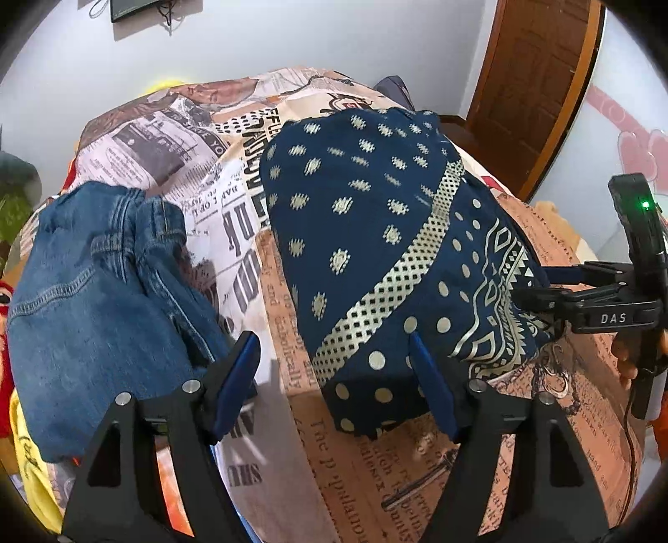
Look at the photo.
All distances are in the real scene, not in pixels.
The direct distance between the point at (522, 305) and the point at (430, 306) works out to 0.107 m.
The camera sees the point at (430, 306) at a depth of 0.119 m.
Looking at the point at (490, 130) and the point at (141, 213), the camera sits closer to the point at (141, 213).
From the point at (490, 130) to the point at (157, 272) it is 2.169 m.
